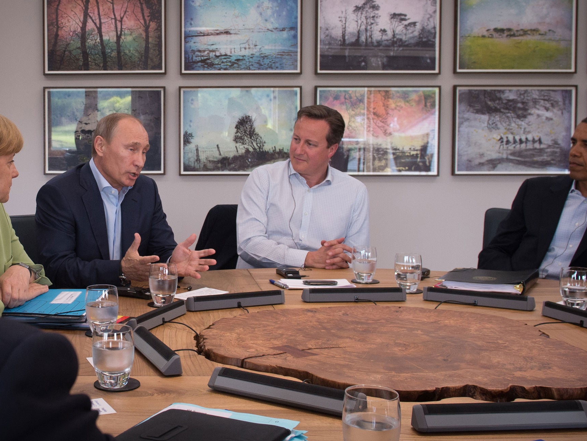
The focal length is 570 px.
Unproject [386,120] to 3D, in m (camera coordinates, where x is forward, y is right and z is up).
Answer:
(4.34, 0.71, 0.76)

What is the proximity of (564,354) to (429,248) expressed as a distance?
3.04 m

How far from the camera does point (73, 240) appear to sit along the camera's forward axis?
266 cm

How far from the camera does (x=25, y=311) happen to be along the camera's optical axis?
178 centimetres

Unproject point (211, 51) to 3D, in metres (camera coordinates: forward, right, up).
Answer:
(4.32, -0.61, 1.26)

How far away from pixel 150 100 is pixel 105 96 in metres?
0.34

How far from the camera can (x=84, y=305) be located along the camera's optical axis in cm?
181

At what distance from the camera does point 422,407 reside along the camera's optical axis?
3.44 feet

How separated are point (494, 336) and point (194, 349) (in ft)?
2.79

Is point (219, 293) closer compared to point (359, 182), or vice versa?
point (219, 293)

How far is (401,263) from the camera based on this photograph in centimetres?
229

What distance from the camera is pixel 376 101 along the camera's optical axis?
4.34 metres

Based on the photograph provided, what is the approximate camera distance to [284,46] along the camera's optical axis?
4293 mm

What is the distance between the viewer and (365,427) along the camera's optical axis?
34.8 inches

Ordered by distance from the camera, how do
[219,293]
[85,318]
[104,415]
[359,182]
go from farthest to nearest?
[359,182]
[219,293]
[85,318]
[104,415]

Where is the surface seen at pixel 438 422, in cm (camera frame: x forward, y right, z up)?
(102, 26, -36)

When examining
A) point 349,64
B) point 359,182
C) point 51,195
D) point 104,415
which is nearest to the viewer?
point 104,415

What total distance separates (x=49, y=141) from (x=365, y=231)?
2.59m

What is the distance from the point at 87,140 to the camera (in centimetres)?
441

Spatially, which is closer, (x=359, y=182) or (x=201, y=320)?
(x=201, y=320)

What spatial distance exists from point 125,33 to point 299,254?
2.43 m

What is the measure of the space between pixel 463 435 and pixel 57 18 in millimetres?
4364

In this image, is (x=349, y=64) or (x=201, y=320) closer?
(x=201, y=320)
